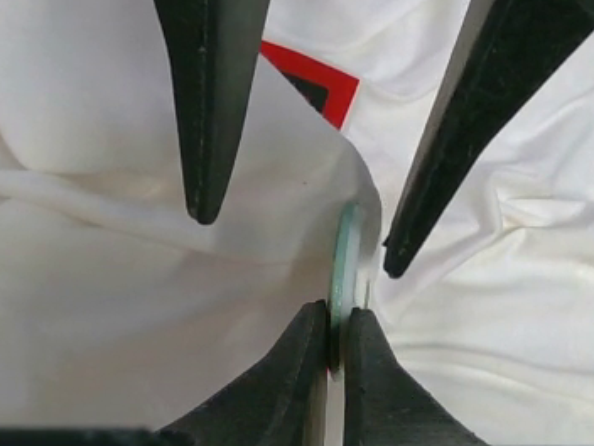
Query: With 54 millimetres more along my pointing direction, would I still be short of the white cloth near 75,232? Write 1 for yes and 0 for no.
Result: 0
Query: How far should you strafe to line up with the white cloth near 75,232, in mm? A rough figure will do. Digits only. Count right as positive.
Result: -79
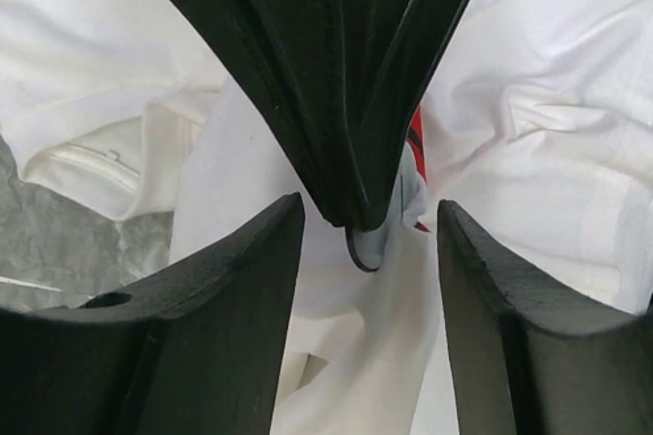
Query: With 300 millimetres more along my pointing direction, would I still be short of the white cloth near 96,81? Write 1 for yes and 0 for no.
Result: 0
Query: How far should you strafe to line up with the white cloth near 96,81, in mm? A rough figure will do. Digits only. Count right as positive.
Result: -157
